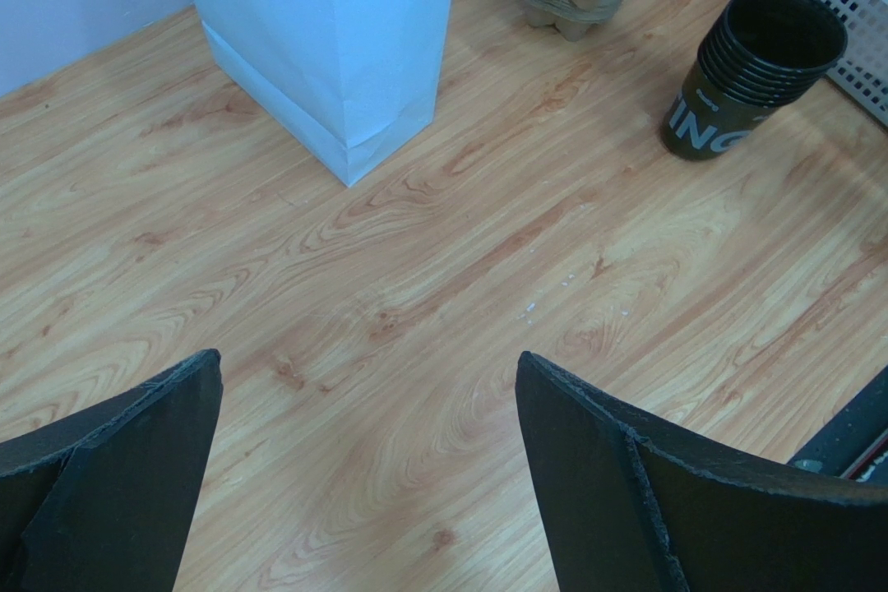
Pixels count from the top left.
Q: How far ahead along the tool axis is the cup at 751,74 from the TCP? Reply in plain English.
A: The cup at 751,74: 309 mm.
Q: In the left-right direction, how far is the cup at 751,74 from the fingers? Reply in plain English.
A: It's 287 mm right.
